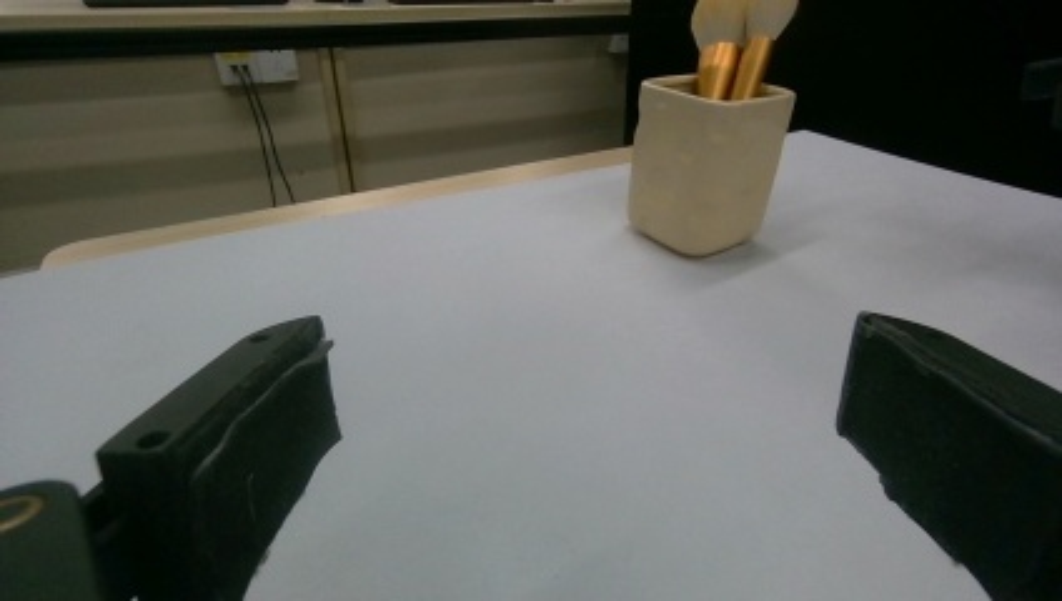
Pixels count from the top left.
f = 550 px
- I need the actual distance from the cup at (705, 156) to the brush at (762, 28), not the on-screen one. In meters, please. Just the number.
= 0.107
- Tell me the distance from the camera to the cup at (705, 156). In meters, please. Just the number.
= 0.342
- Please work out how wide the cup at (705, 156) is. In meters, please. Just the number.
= 0.097
